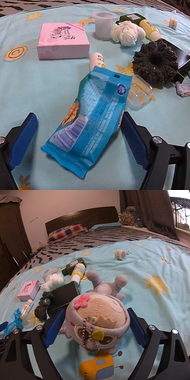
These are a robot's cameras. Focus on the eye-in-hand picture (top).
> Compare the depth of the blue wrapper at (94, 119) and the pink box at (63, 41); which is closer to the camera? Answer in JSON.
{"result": "blue wrapper"}
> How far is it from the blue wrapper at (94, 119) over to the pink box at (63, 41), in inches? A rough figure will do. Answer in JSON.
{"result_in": 5}
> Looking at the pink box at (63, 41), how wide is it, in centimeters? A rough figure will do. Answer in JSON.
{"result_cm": 7}
